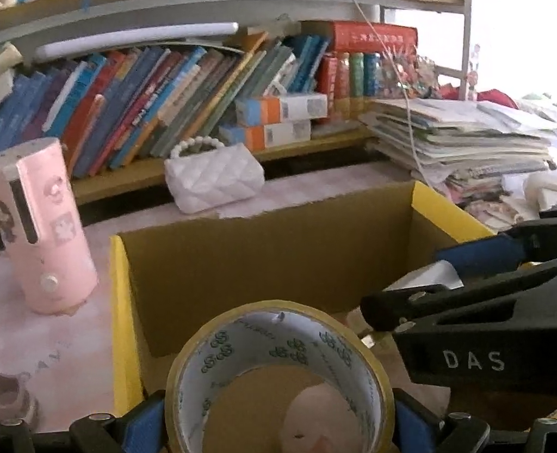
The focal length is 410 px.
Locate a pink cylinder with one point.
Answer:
(37, 237)

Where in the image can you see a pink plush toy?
[316,439]

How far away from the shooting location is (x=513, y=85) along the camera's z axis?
4.123 ft

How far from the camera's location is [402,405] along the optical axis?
0.114 meters

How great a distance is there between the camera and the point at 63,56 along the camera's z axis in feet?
1.587

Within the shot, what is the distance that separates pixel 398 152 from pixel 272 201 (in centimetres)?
22.8

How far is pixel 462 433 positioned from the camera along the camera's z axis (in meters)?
0.079

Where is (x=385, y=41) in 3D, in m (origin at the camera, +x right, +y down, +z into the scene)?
(0.213, -0.385, 0.755)

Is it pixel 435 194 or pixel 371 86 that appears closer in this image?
pixel 435 194

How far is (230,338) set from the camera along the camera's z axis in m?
0.149

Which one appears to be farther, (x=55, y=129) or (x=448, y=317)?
(x=55, y=129)

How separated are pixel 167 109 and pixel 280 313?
21.45 inches

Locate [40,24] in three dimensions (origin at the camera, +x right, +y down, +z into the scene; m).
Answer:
(-0.354, -0.326, 0.489)

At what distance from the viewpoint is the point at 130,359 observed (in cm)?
17.3

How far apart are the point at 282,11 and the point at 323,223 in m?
0.616

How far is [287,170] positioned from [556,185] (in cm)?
43.8

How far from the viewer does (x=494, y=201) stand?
0.552m

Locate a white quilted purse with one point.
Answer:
[213, 180]

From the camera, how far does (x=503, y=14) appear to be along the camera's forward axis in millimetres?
1099

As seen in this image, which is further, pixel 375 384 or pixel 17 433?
pixel 375 384
